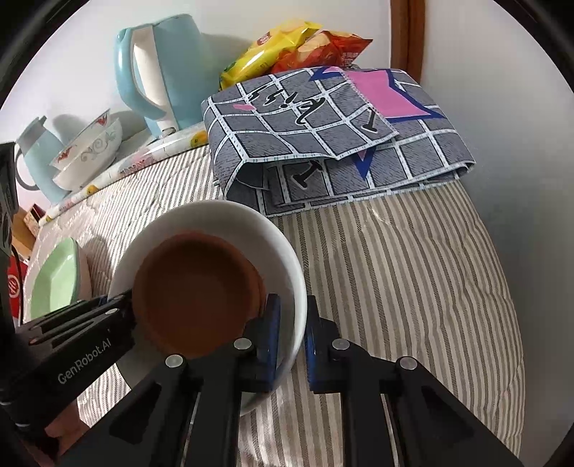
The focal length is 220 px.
What's the difference between how far the folded grey checked cloth at (341, 144) is and how far the brown bowl at (194, 287) is from the camera?
[A] 488 millimetres [B] 59 millimetres [C] 241 millimetres [D] 119 millimetres
B
Depth of the white bowl at (230, 219) from the viewer?
[A] 184 millimetres [B] 125 millimetres
B
Which sits further from the lens, the point at (209, 270) or the point at (143, 81)?
[A] the point at (143, 81) [B] the point at (209, 270)
A
